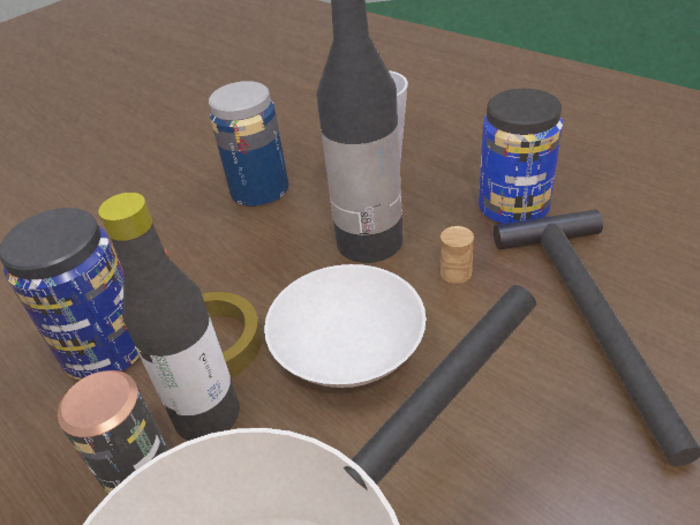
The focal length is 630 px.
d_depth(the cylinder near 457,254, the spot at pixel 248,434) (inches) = 9
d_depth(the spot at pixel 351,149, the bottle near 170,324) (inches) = 6
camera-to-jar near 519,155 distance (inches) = 25
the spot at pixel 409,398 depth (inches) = 16
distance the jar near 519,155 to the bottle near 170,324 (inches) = 15
